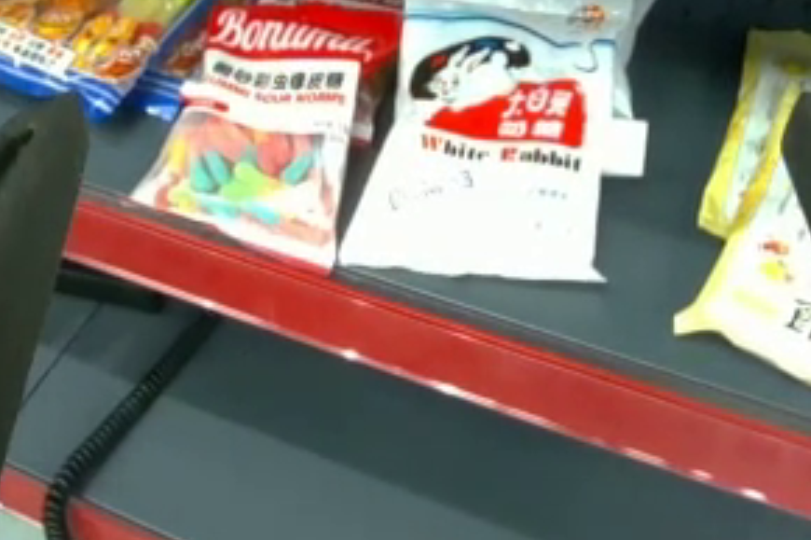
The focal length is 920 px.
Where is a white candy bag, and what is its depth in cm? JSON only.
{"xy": [479, 208], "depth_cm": 49.6}
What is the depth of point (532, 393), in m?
0.47
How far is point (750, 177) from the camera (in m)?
0.52
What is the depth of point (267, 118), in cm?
54.2
